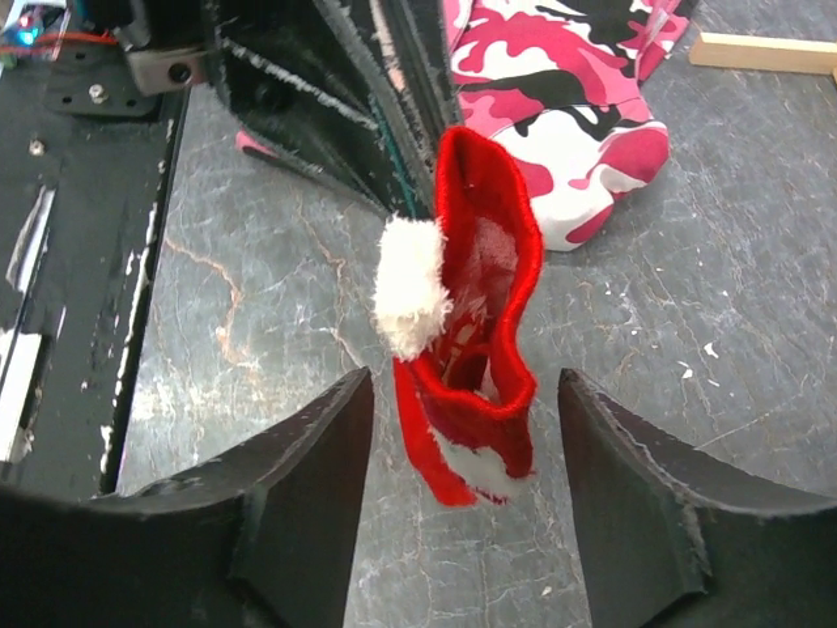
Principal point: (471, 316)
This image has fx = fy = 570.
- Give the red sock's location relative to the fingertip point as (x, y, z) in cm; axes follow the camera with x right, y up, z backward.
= [-0.1, 2.8, 3.1]
